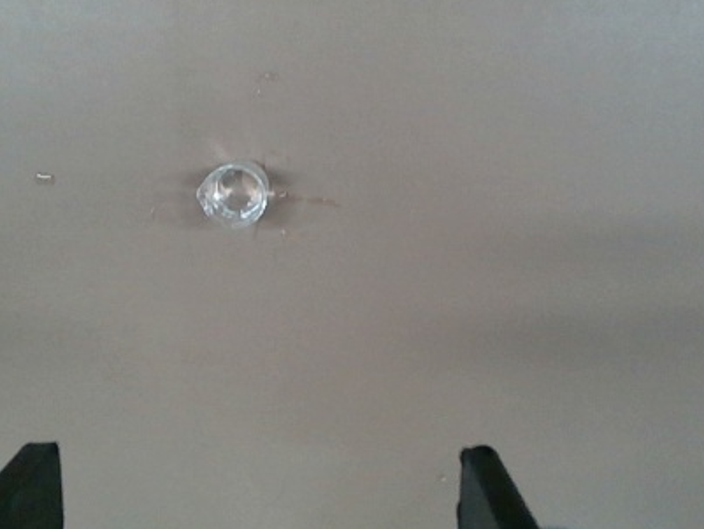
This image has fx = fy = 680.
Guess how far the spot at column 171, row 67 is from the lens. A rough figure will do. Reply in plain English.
0.53 m or so.
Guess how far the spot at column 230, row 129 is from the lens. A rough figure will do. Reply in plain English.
0.54 m or so.
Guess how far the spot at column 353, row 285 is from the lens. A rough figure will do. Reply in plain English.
0.58 m or so.
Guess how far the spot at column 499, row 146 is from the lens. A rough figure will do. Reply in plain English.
0.55 m or so.
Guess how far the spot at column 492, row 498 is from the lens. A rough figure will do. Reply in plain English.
0.13 m or so.
